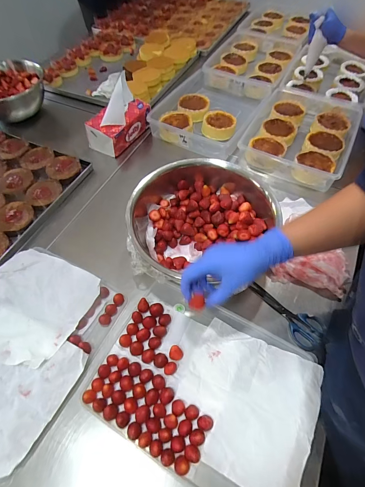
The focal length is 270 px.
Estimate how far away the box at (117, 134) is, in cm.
83.4
